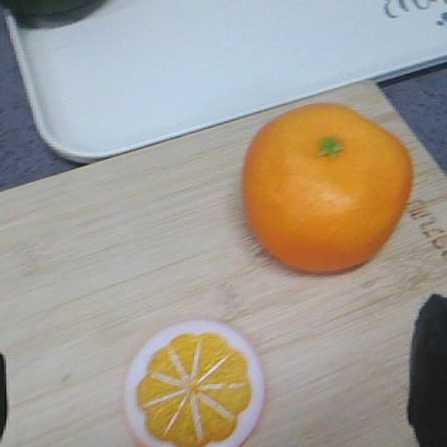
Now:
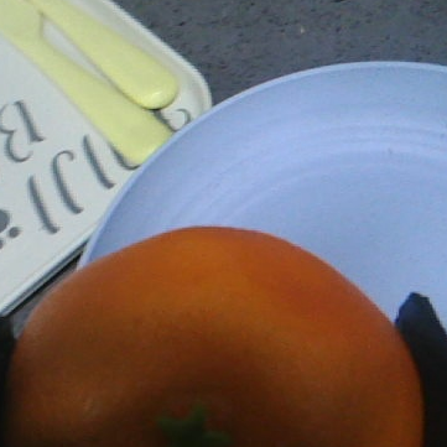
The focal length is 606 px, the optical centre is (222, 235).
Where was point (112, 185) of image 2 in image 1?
out of view
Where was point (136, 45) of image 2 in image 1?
out of view
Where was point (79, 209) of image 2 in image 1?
out of view
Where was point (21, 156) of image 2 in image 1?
out of view
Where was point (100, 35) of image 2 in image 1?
out of view
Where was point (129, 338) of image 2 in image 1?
out of view
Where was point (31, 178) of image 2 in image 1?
out of view
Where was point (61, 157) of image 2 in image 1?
out of view
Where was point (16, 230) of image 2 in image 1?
out of view
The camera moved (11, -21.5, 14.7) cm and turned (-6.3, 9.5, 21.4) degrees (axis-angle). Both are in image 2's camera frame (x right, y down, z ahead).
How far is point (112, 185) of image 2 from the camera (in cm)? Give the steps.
In image 1: out of view, so can't triangulate
Depth ≈ 25.7 cm
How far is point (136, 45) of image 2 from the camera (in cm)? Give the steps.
In image 1: out of view, so can't triangulate
Depth ≈ 28.3 cm
